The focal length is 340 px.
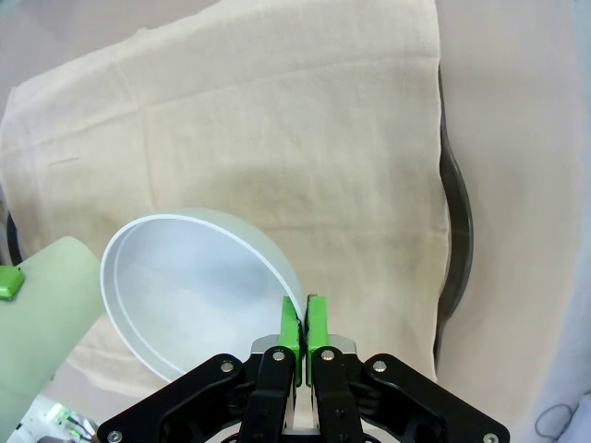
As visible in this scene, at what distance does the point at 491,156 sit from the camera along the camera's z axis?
0.181 m

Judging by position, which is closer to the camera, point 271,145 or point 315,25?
point 315,25

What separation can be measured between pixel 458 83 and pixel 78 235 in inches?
12.85

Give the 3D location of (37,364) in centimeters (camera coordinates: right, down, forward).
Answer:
(-15.7, 8.1, 14.4)

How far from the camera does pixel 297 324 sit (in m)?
0.127

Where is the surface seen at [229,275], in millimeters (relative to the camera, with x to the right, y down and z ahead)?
(-36, 24, 165)

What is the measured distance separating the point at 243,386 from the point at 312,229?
128 millimetres

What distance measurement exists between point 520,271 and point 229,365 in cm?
20.3

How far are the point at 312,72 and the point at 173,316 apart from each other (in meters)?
0.159

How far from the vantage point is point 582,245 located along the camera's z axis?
181 millimetres

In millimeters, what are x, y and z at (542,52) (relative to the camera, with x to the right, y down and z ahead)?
(154, -112, 151)

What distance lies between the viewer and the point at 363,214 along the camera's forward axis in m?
0.203

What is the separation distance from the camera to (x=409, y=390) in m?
0.089

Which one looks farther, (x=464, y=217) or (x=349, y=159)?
(x=349, y=159)

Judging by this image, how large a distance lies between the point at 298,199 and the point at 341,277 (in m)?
0.058

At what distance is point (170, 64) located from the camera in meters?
0.191

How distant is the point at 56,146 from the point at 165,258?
0.188m

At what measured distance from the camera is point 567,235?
0.182m

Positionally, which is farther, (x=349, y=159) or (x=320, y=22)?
(x=349, y=159)

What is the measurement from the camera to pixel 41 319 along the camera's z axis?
15.3 cm

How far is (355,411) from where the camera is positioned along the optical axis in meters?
0.080
